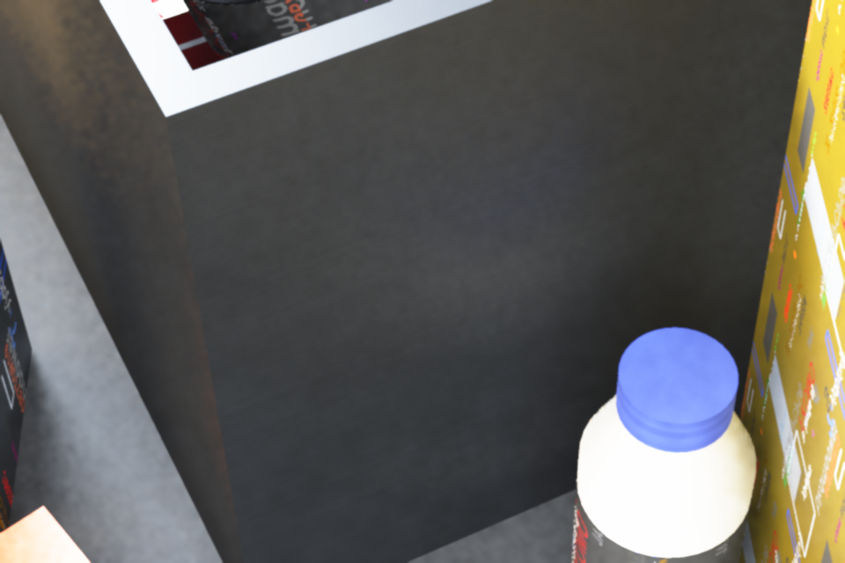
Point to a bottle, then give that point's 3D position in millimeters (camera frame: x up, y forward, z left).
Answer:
[666, 458], at (-45, 510, -62)

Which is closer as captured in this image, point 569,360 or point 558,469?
point 569,360

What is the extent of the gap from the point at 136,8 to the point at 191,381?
0.12 meters

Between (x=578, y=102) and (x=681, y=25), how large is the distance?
0.03m

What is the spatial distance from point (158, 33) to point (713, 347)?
164mm

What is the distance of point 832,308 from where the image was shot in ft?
1.50

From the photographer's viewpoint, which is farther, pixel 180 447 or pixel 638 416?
pixel 180 447

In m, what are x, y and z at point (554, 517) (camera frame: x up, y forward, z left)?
(-0.073, 0.623, -0.041)

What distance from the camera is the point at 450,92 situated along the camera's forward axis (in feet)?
1.53

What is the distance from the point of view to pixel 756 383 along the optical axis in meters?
0.55

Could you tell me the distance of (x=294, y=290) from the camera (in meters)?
0.49

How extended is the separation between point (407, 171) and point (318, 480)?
0.12m

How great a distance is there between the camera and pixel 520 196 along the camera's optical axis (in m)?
0.51

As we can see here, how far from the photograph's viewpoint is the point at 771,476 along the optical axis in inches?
21.30

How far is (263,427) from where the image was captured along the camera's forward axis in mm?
528

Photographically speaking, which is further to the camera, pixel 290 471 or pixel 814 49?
pixel 290 471

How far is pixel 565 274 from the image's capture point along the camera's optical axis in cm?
54.1

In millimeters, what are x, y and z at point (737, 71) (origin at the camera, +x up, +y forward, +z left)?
(53, 511, -80)
